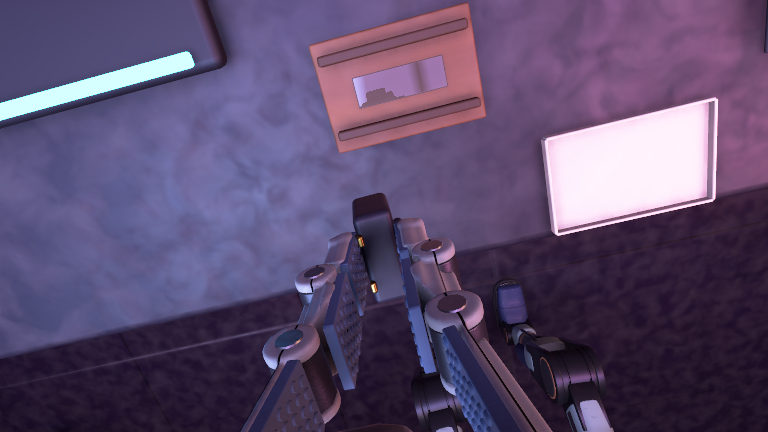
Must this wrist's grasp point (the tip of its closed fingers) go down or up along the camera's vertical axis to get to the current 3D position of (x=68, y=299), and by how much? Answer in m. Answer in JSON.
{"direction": "down", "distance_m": 0.061}

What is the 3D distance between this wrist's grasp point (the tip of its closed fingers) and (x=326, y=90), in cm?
21.1

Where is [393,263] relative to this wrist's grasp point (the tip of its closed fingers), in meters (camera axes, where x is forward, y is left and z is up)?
(0.017, -0.006, 0.000)

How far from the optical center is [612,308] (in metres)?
1.27

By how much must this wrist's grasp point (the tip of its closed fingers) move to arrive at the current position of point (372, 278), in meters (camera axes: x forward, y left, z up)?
(0.019, 0.004, -0.007)

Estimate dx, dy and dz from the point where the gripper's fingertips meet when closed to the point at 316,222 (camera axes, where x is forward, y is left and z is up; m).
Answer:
(0.208, 0.062, 0.016)

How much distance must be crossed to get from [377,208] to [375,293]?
0.04 metres

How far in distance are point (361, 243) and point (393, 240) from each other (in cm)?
1.5

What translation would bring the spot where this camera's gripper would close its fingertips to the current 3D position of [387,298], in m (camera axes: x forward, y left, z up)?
(0.023, -0.003, -0.017)

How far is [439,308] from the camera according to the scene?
0.11 meters

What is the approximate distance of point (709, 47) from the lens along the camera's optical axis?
329mm

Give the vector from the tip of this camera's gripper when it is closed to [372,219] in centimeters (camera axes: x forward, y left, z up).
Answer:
(1.0, 0.4, 2.1)

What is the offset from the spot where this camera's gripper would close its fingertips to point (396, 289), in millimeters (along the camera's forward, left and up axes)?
(22, -7, -12)

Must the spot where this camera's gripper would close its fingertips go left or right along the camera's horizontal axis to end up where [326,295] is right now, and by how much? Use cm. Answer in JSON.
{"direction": "left", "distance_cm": 1.8}

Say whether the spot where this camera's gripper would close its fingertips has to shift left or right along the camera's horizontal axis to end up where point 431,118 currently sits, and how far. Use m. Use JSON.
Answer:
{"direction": "right", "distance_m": 0.040}

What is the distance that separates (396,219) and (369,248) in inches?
1.03

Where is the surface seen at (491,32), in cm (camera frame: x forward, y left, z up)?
(32.5, -8.6, 14.7)

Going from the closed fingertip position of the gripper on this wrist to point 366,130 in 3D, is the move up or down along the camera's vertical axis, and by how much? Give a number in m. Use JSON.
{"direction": "up", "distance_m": 0.093}

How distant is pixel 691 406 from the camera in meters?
1.40

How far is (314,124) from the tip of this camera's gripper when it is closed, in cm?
21.3
